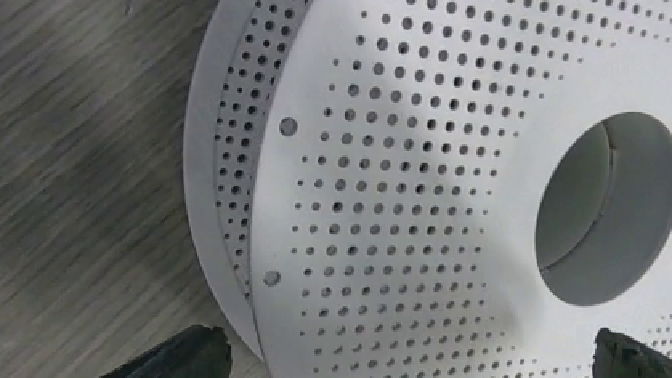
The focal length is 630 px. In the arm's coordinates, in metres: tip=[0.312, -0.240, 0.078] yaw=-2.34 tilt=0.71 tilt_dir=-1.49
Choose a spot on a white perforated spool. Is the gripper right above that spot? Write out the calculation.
White perforated spool: at (494, 18)
Where the gripper would land: (409, 339)
Offset right in the image ≈ 0.018 m
Offset up in the image ≈ 0.070 m
Image right, in the arm's axes = (cos(yaw), sin(yaw)) = (cos(-2.34), sin(-2.34)) = (-0.696, -0.718)
Image up, in the arm's axes = (-sin(yaw), cos(yaw)) = (0.718, -0.696)
Move = offset right × image right + offset up × image up = 0.018 × (-0.696, -0.718) + 0.070 × (0.718, -0.696) = (0.038, -0.062) m
New position = tip + move = (0.312, -0.240) + (0.038, -0.062) = (0.350, -0.302) m
Distance to move = √(0.038² + (-0.062)²) = 0.073 m
Lined up (within 0.02 m)? 0.073 ≥ 0.02, so no
